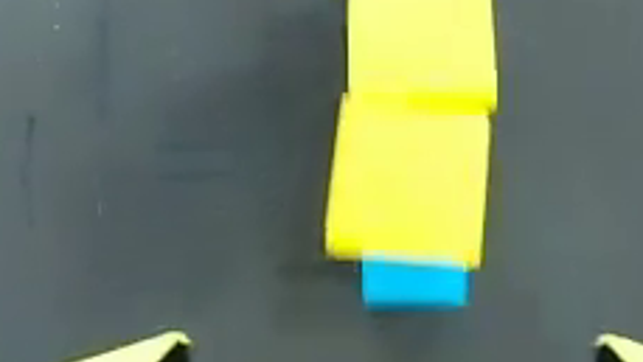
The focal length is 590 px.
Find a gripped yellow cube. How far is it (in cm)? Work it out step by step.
Pixel: (422, 15)
Edges: (349, 36), (492, 36)
Size in pixels = 492 − 349 = 143 px
Actual size ≈ 3.0 cm
Depth = focal length × actual size ÷ size in pixels = 590 × 3.0 ÷ 143 = 12.4 cm
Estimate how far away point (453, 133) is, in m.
0.119
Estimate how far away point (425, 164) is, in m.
0.117
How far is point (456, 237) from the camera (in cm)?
11.4
